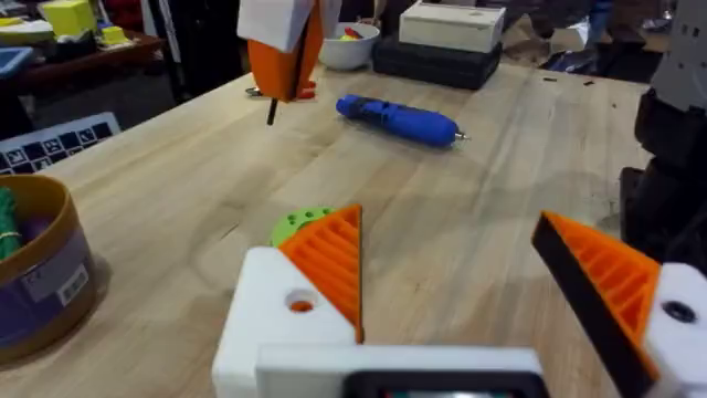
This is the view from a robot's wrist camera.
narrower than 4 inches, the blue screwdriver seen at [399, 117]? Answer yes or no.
yes
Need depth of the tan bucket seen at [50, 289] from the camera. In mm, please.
304 millimeters
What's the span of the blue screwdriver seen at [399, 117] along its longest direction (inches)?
8.5 inches
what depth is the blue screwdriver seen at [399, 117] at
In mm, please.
599 millimeters
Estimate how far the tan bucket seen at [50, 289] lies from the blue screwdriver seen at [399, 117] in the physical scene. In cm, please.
46.2 centimeters
